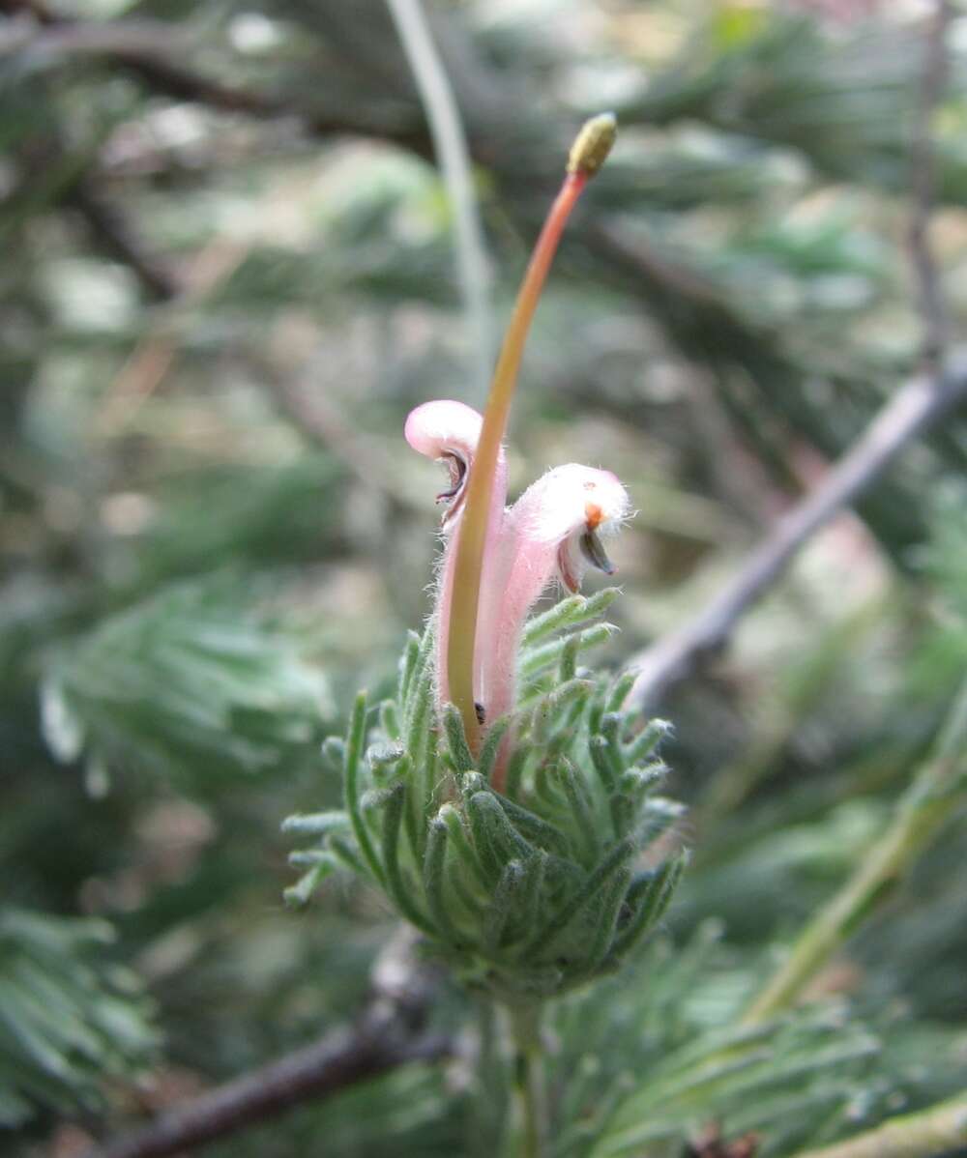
What's the distance from my viewpoint to the pink flower at pixel x=513, y=547, in centimeters? Digits only. Answer: 6.5
What's the range from the camera to point x=963, y=544, in centimeters? Digits only. Answer: 9.2
Check if point x=217, y=766 is closer to camera than point x=339, y=856. Answer: No.
camera to the curved flower tube at pixel x=458, y=453 distance pls
Give it in centimeters. Digits only. Answer: 6.4
what depth is point x=430, y=911 at
Give it in centimeters. Digits only. Answer: 6.4
Find the distance between the curved flower tube at pixel x=458, y=453 and the pink flower at pixel x=513, y=547. Give it in centimeters. Digits only. Answer: 0.4
How far off is point x=430, y=911 from point x=217, y=766, in centimeters? Digits only. Answer: 3.0
